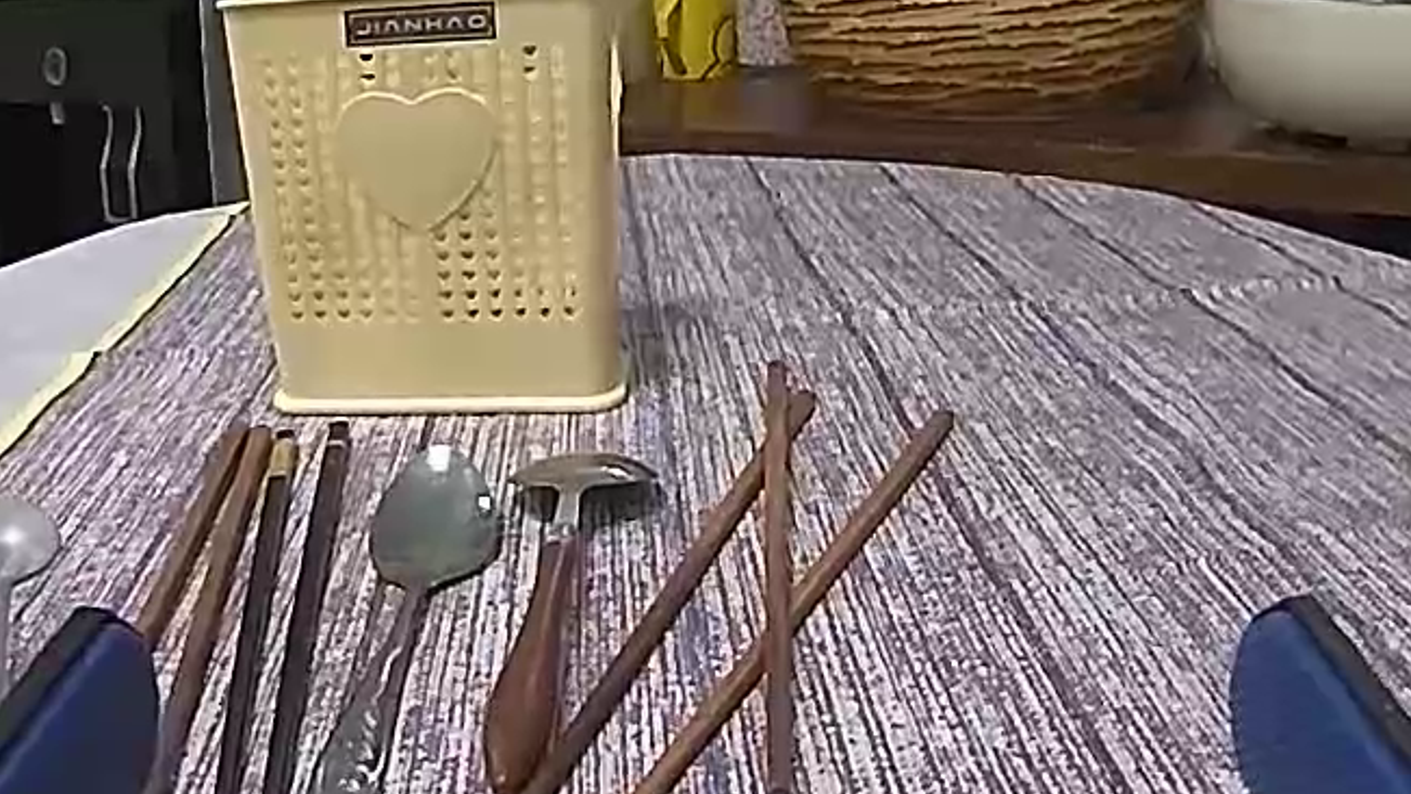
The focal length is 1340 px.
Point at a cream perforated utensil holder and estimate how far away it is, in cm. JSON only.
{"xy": [441, 189], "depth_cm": 45.7}
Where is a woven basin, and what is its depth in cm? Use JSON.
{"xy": [993, 16], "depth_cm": 97.8}
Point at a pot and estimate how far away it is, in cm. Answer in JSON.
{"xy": [1383, 59], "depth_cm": 82.0}
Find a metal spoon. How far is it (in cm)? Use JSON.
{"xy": [412, 612], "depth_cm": 33.0}
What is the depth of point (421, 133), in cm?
45.1
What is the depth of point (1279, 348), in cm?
50.5
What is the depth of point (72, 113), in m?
1.122
